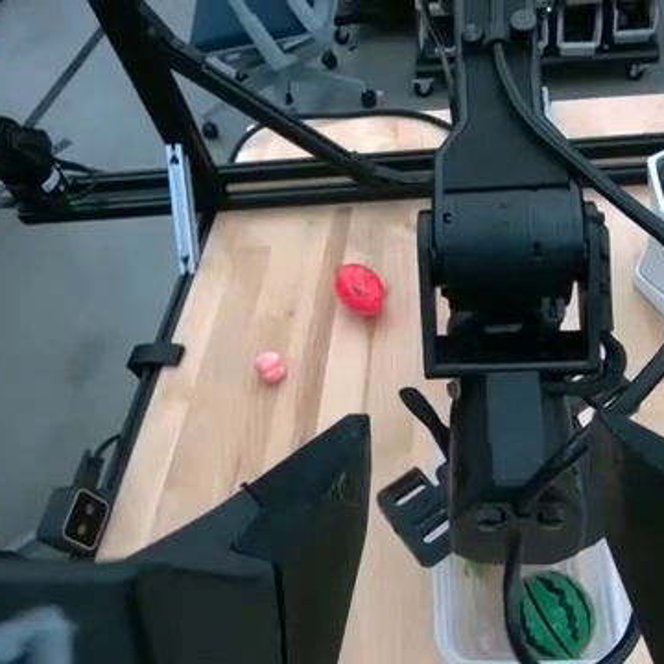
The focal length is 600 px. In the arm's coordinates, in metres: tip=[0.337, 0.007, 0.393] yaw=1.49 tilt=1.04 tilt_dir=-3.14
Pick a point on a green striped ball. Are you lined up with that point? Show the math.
Green striped ball: pixel (556, 602)
Going straight down, the gripper lands: below the image
Gap right in the image ~ 0.036 m
Gap up in the image ~ 0.062 m
Image right, in the arm's axes = (cos(yaw), sin(yaw)) = (cos(1.49), sin(1.49)) = (0.081, 0.997)
Image up, in the arm's axes = (-sin(yaw), cos(yaw)) = (-0.997, 0.081)
Move = gap right * image right + gap up * image up = 0.036 * (0.081, 0.997) + 0.062 * (-0.997, 0.081) = (-0.059, 0.041) m
Goal = tip + move = (0.337, 0.007) + (-0.059, 0.041) = (0.278, 0.048) m
Length of the move = sqrt((-0.059)**2 + 0.041**2) = 0.072 m
Lined up (within 0.02 m)? 0.072 >= 0.02, so no
